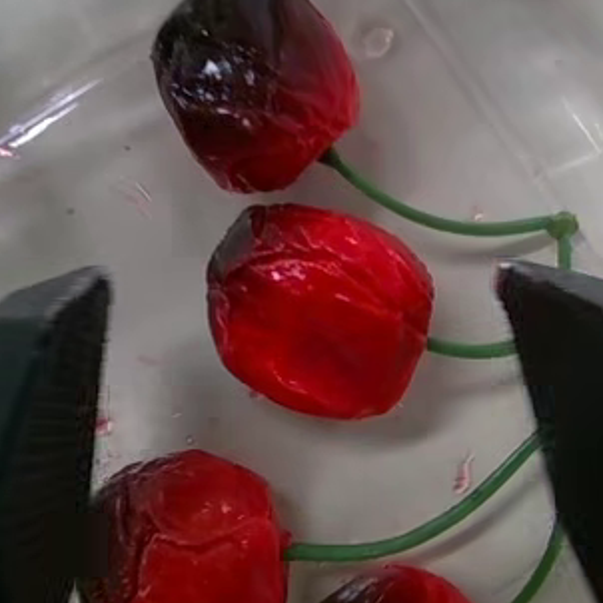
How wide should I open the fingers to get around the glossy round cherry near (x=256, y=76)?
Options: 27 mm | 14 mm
27 mm
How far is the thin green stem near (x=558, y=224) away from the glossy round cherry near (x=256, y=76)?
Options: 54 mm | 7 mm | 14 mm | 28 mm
54 mm
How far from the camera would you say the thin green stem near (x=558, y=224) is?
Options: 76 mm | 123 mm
123 mm
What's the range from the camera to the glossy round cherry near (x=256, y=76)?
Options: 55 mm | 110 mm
110 mm
